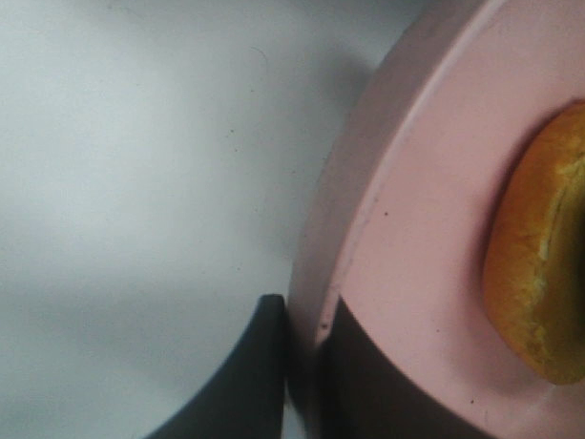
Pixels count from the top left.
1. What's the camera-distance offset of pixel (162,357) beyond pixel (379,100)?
approx. 5.4 inches
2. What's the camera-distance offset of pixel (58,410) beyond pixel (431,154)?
approx. 3.0 inches
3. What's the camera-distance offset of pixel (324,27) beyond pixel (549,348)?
approx. 3.2 inches
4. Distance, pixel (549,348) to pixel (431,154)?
approx. 2.9 inches
